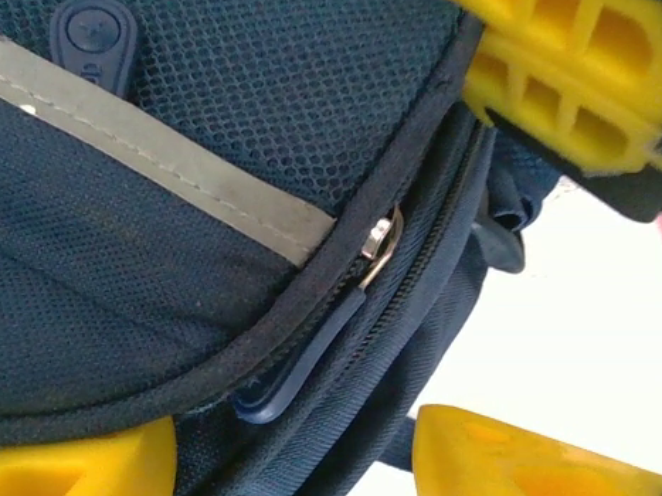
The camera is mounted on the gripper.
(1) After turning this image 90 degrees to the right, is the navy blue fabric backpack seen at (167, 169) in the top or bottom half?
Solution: top
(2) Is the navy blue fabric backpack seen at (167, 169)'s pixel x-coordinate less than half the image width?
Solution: yes
